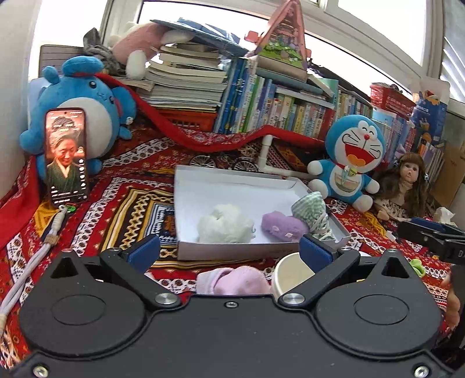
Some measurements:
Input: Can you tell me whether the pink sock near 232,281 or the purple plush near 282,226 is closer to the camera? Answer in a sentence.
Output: When the pink sock near 232,281 and the purple plush near 282,226 are compared by distance to the camera, the closer is the pink sock.
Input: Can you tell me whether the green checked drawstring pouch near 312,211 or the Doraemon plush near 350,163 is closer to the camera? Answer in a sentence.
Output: When the green checked drawstring pouch near 312,211 and the Doraemon plush near 350,163 are compared by distance to the camera, the closer is the green checked drawstring pouch.
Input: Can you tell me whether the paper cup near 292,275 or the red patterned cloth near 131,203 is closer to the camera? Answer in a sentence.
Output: When the paper cup near 292,275 and the red patterned cloth near 131,203 are compared by distance to the camera, the closer is the paper cup.
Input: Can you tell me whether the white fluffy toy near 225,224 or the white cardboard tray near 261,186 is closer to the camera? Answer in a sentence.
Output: When the white fluffy toy near 225,224 and the white cardboard tray near 261,186 are compared by distance to the camera, the closer is the white fluffy toy.
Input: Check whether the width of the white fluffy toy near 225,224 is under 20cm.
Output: yes
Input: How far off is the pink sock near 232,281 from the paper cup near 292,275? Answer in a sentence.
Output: As the crow flies, the paper cup near 292,275 to the pink sock near 232,281 is 5.7cm.
